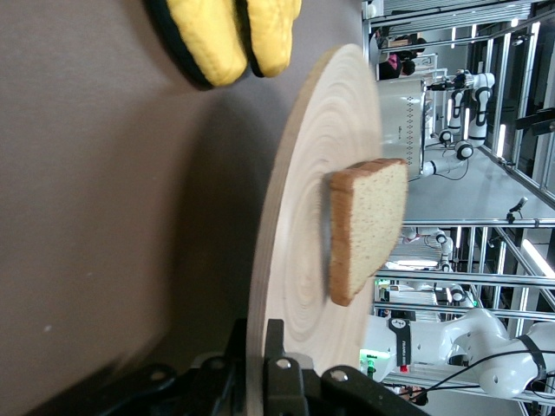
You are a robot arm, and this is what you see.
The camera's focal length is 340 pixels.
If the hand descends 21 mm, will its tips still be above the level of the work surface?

yep

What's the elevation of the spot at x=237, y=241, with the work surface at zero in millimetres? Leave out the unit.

0

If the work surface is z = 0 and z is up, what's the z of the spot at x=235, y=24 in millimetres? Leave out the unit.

20

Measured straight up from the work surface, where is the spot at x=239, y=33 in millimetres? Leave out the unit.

20

